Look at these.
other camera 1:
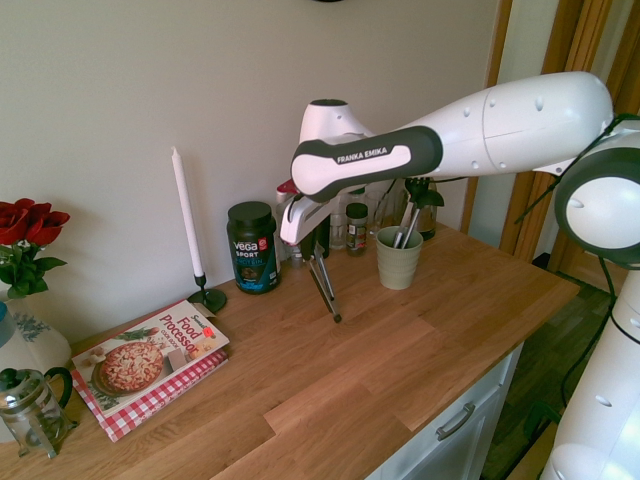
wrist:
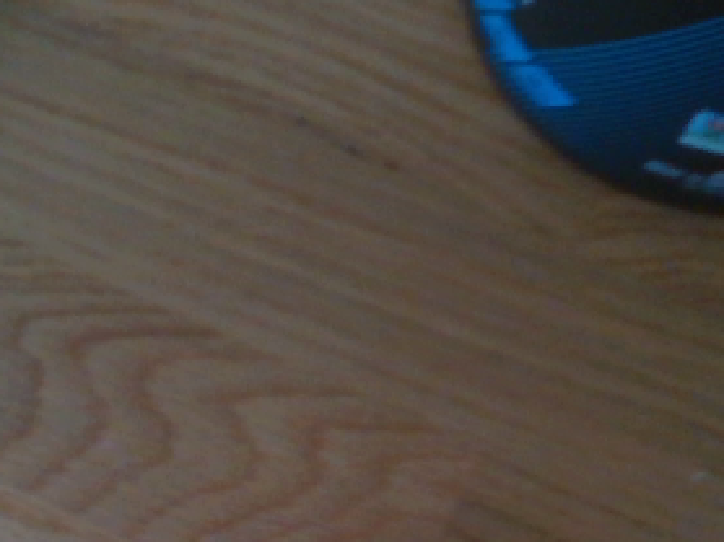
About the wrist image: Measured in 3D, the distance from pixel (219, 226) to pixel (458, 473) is 7.7 centimetres.
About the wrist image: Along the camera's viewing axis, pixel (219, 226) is 35.5 centimetres out.
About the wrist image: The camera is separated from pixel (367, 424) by 34.6 centimetres.
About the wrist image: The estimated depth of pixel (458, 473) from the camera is 34.5 centimetres.
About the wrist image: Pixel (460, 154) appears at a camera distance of 36.1 centimetres.
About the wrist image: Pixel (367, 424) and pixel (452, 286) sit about 3.7 centimetres from each other.
